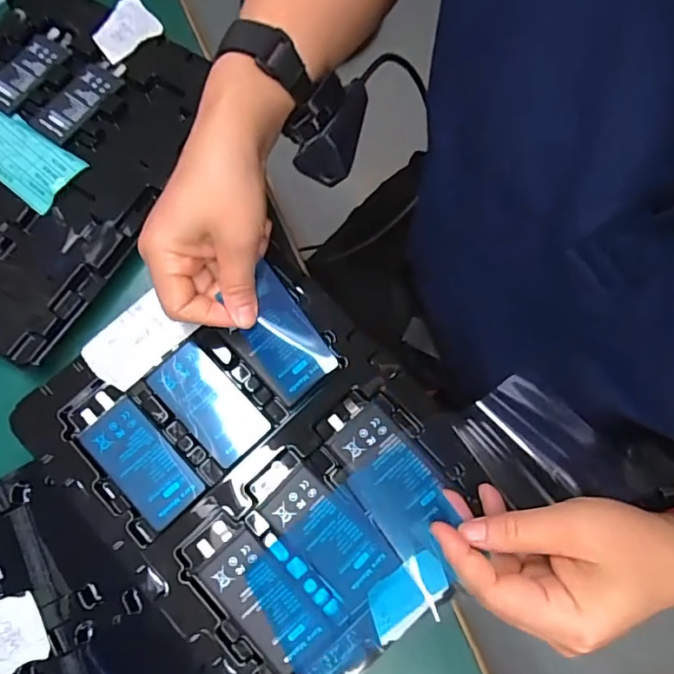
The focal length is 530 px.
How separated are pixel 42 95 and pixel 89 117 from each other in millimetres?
46

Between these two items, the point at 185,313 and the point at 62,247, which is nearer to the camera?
the point at 185,313

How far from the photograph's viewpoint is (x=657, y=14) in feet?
0.686

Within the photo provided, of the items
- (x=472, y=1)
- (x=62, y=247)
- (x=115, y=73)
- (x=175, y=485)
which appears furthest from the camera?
(x=115, y=73)

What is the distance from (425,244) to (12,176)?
1.011ft

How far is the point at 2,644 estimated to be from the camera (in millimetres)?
300

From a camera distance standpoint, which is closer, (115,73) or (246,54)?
(246,54)

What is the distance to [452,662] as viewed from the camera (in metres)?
0.319

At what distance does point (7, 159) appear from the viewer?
1.279ft

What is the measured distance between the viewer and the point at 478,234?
0.314m

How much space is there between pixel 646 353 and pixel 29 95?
460 millimetres

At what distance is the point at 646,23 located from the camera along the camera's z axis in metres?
0.212

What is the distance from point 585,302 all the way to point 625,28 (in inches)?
4.50

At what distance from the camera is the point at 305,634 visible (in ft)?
1.012

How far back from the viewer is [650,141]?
224 mm

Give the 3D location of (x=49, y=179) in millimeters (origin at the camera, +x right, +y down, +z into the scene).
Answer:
(-213, -115, 385)

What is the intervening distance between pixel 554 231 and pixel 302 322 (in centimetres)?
15.4

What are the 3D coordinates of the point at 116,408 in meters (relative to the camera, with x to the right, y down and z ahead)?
(-0.149, 0.049, 0.342)

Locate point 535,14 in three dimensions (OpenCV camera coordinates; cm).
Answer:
(8.1, -13.2, 24.3)

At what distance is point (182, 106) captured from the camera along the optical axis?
42.0 centimetres

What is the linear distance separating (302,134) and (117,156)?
15.9cm

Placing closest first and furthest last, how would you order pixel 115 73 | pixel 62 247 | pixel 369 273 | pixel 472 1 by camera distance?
pixel 472 1 → pixel 62 247 → pixel 115 73 → pixel 369 273
